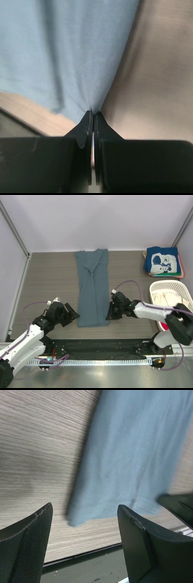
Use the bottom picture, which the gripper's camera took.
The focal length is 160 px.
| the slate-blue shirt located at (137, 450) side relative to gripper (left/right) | right |
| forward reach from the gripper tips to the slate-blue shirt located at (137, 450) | 4.3 inches |
